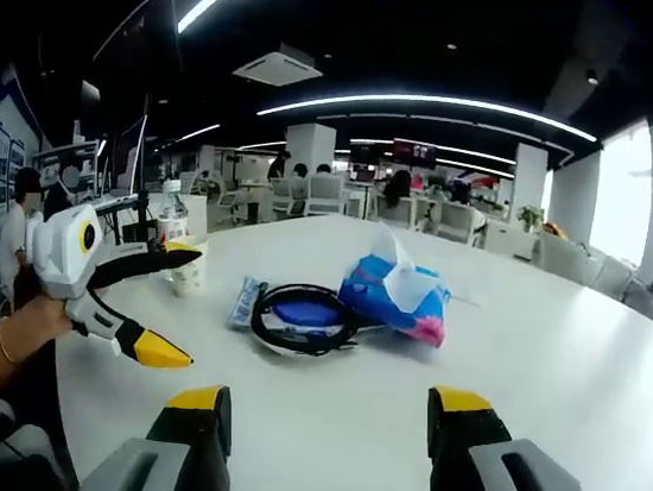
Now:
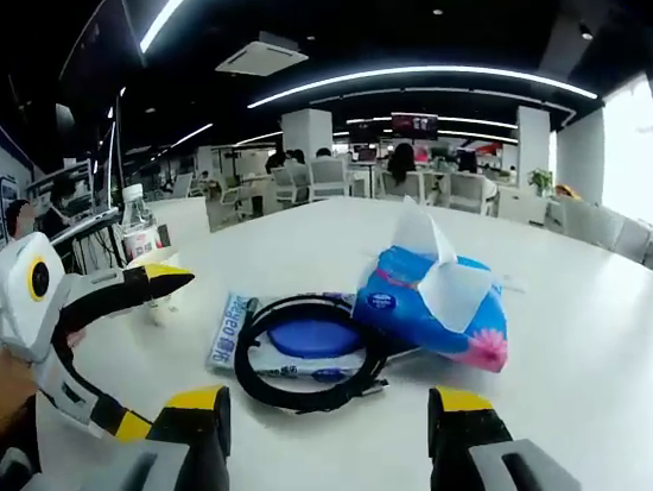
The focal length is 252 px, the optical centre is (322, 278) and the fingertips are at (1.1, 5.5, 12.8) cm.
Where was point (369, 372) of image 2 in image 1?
[345, 336]
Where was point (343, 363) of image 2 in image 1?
[328, 328]
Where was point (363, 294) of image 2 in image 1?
[346, 282]
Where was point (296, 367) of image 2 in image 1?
[295, 328]
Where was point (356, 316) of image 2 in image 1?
[340, 298]
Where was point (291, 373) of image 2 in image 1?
[291, 332]
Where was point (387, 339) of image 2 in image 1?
[360, 316]
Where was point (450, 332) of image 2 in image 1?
[403, 312]
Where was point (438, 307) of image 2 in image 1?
[396, 295]
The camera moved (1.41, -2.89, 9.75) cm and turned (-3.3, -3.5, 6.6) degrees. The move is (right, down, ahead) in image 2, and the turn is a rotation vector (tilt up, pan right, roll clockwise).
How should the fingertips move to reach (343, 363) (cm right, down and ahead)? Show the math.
Match in image 1: (328, 328)
Lens distortion: small
With the camera's turn undone = (328, 328) rotated by (3.3, 3.5, -6.6) degrees = (348, 311)
Disparity in y = 311 - 363 = -52 px
Pixels from centre = 311 - 278 = 33 px
Depth = (focal length × move down - pixels from centre × move ahead) / disparity = (252 × (-2.89) - 33 × 9.75) / (-52) = (-728.28 - 321.75) / (-52) = -1050.03 / (-52) = 20.2 cm
Right of the camera ≈ 1.8 cm
Down from the camera ≈ 7.1 cm
Offset = (right, down, depth) - fingertips = (1.8, 7.1, 20.2) - (1.1, 5.5, 12.8) = (0.7, 1.6, 7.4) cm
Between the fingers? no
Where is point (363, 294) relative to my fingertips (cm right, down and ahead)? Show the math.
Match in image 1: (346, 282)
Lens distortion: small
With the camera's turn undone = (346, 282) rotated by (3.3, 3.5, -6.6) degrees = (361, 264)
Disparity in y = 264 - 294 = -30 px
Pixels from centre = 264 - 278 = -14 px
Depth = (focal length × move down - pixels from centre × move ahead) / disparity = (252 × (-2.89) - (-14) × 9.75) / (-30) = (-728.28 - (-136.5)) / (-30) = -591.78 / (-30) = 19.7 cm
Right of the camera = (x - centre x) × depth / focal length = (363 - 322) × 19.7 / 252 = 3.2 cm
Down from the camera = (y - centre y) × depth / focal length = (294 - 278) × 19.7 / 252 = 1.3 cm
Offset = (right, down, depth) - fingertips = (3.2, 1.3, 19.7) - (1.1, 5.5, 12.8) = (2.1, -4.2, 6.9) cm
Between the fingers? no
